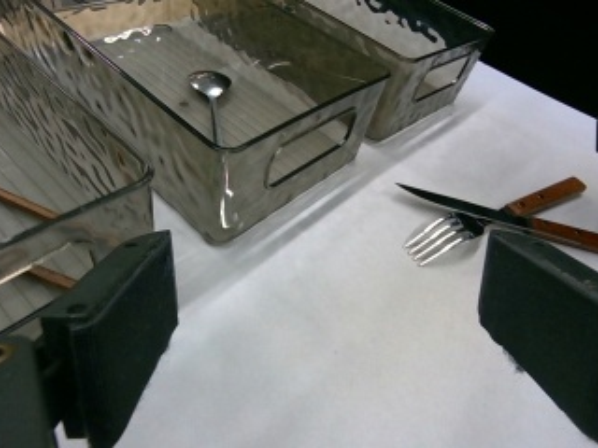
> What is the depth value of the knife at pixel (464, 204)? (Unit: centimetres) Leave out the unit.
30.5
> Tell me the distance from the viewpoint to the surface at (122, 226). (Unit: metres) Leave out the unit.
0.174
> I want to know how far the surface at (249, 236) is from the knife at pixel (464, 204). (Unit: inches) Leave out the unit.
6.5
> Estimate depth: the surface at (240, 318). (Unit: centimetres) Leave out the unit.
21.9
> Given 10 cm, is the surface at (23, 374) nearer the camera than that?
Yes
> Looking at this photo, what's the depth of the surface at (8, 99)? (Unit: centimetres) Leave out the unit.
26.7
